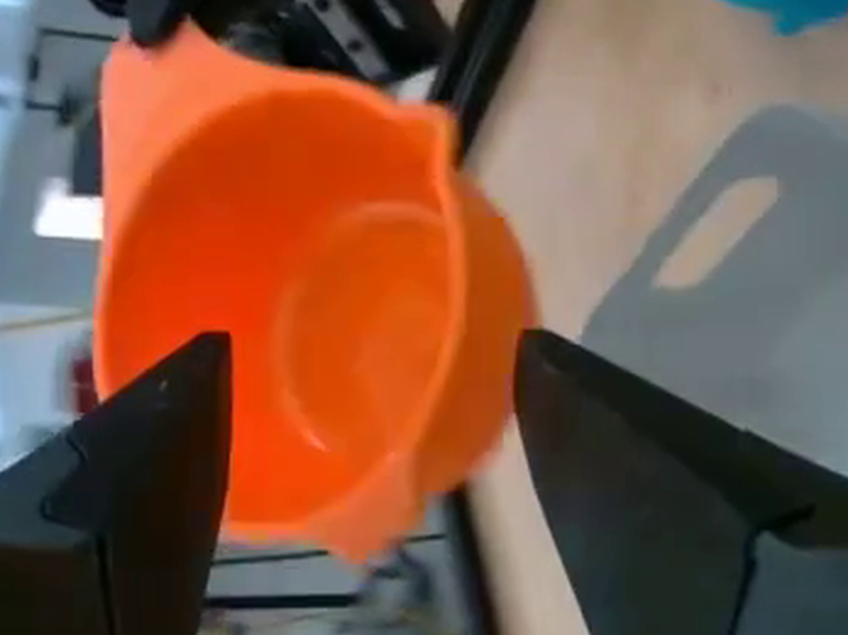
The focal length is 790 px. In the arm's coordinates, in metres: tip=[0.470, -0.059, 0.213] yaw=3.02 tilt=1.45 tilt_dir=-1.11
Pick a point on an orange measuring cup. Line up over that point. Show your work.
Orange measuring cup: pixel (304, 238)
Going straight down, the gripper lands: right of the image
Offset right in the image ≈ -0.049 m
Offset up in the image ≈ 0.058 m
Image right, in the arm's axes = (cos(yaw), sin(yaw)) = (cos(3.02), sin(3.02)) = (-0.993, 0.121)
Image up, in the arm's axes = (-sin(yaw), cos(yaw)) = (-0.121, -0.993)
Move = offset right × image right + offset up × image up = -0.049 × (-0.993, 0.121) + 0.058 × (-0.121, -0.993) = (0.042, -0.064) m
Goal = tip + move = (0.470, -0.059) + (0.042, -0.064) = (0.512, -0.123) m
Length of the move = √(0.042² + (-0.064)²) = 0.077 m
Lined up already (within 0.02 m)? 0.077 ≥ 0.02, so no
